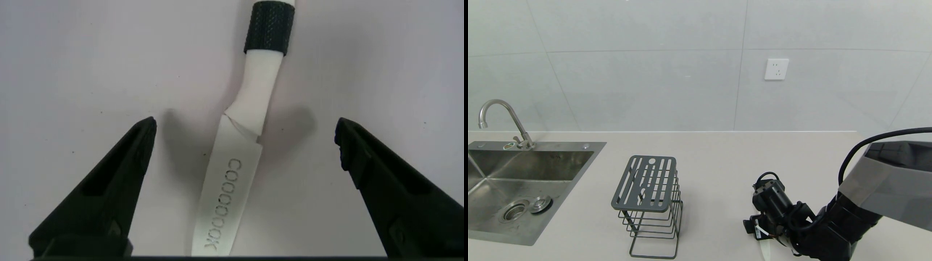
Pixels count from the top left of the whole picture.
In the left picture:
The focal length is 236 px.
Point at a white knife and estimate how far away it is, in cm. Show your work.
Position in the image: (245, 163)
Edge pixels: (219, 121), (261, 132)
Apparent span = √((261 - 219)² + (132 - 121)²) = 43 px
Actual span ≈ 2.3 cm
Distance from the camera = focal length × actual span / apparent span = 236 × 2.3 / 43 = 12.6 cm
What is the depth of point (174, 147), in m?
0.130
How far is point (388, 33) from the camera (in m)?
0.124
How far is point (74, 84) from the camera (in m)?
0.126
